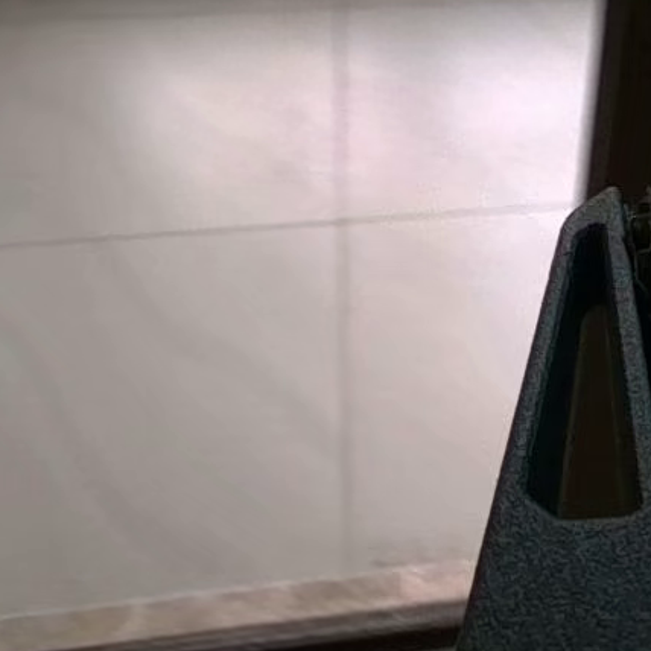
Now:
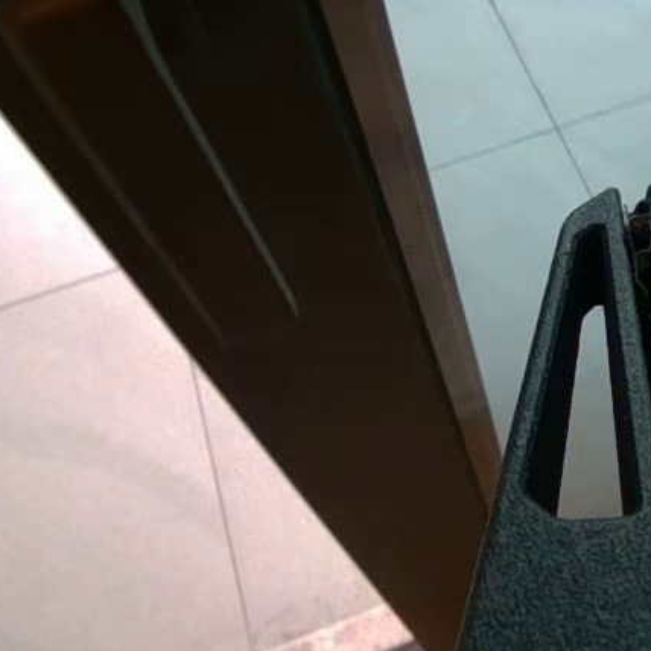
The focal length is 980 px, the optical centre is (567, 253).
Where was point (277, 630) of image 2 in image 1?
[372, 557]
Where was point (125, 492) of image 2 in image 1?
[263, 408]
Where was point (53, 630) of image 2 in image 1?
[175, 507]
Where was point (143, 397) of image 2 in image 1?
[295, 334]
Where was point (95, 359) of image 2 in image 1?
[260, 293]
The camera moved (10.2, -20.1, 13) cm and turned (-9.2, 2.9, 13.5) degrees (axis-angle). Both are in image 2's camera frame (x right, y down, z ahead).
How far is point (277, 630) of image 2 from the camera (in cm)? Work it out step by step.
Same point in image 1: (372, 557)
Lens distortion: small
Corrected for the turn = (372, 557) rotated by (9.2, -2.9, -13.5) degrees = (385, 436)
Parallax in y = 436 − 630 = -194 px
Pixels from centre = 436 − 253 = 183 px
Depth = (focal length × move down − pixels from centre × move ahead) / parallax = (980 × (-20.1) − 183 × 13) / (-194) = (-19698 − 2379) / (-194) = -22077 / (-194) = 113.8 cm
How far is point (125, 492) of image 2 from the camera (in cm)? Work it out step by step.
Same point in image 1: (263, 408)
Lens distortion: small
Corrected for the turn = (263, 408) rotated by (9.2, -2.9, -13.5) degrees = (241, 324)
Parallax in y = 324 − 492 = -168 px
Pixels from centre = 324 − 253 = 71 px
Depth = (focal length × move down − pixels from centre × move ahead) / parallax = (980 × (-20.1) − 71 × 13) / (-168) = (-19698 − 923) / (-168) = -20621 / (-168) = 122.7 cm
